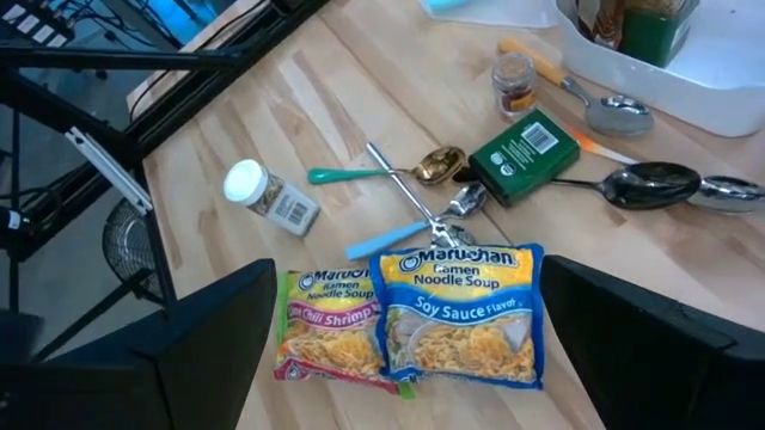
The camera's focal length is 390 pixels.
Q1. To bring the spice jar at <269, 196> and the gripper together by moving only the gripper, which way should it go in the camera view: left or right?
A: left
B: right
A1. A: left

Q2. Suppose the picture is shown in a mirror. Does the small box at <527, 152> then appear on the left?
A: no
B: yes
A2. B: yes

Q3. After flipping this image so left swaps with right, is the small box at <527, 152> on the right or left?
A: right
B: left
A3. B: left

